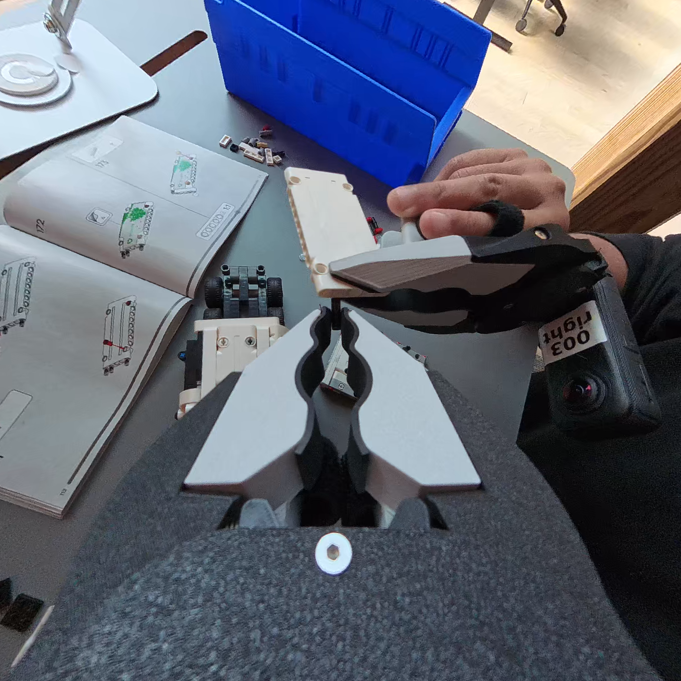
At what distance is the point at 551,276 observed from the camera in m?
0.16

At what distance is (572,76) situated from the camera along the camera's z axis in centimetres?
219.0

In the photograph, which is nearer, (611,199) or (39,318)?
(39,318)

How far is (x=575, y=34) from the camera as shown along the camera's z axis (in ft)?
7.99

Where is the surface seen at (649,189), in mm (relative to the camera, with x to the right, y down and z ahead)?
(599, -290, 590)

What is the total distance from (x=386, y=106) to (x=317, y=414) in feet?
1.05

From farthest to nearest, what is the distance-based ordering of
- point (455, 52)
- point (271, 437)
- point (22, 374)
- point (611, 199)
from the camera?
point (611, 199) → point (455, 52) → point (22, 374) → point (271, 437)

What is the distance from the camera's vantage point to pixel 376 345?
0.359 feet

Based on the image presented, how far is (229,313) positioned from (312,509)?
216 mm

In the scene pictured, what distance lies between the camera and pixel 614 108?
215.4cm

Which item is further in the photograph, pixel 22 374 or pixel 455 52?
pixel 455 52

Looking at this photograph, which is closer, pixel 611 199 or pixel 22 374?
pixel 22 374

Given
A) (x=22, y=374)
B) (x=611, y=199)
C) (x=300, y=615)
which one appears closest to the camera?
(x=300, y=615)

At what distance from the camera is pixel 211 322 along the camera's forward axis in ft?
0.64

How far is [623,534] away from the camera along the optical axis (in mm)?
233

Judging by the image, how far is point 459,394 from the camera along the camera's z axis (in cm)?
8.8

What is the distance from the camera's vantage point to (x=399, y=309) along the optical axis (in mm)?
164

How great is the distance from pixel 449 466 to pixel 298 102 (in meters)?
0.44

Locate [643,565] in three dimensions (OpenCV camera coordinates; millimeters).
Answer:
(223, 166, 218)

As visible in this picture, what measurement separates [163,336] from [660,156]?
847 millimetres

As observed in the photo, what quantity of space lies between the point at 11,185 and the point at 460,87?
1.816ft

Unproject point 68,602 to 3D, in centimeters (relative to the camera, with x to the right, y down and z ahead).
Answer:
(-4.3, 4.2, 4.6)

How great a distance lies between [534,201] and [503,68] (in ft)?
8.92
